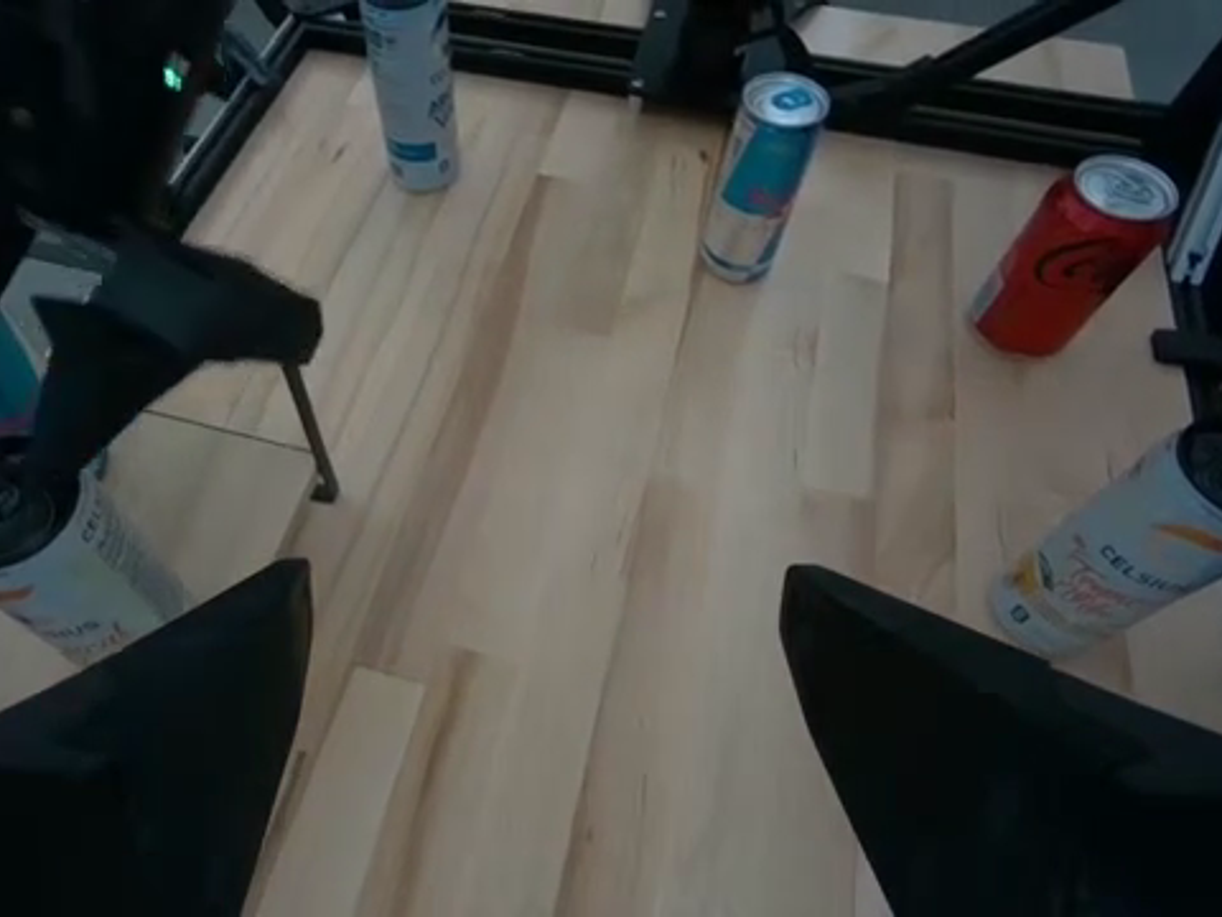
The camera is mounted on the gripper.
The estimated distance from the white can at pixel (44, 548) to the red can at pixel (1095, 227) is 56.9 centimeters.
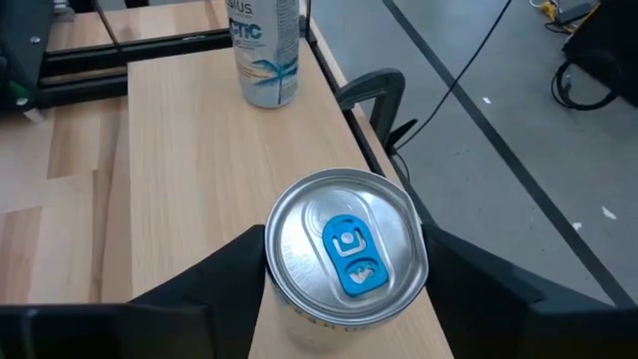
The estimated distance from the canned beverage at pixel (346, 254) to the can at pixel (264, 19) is 20.2 centimeters.
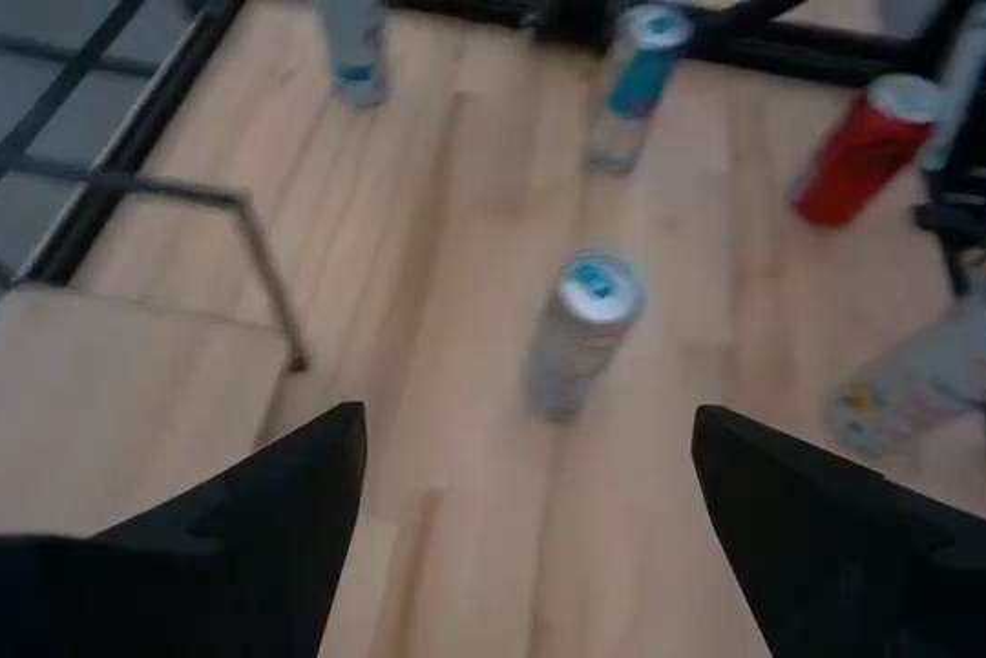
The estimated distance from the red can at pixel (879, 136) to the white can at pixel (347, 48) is 44.6 centimeters.
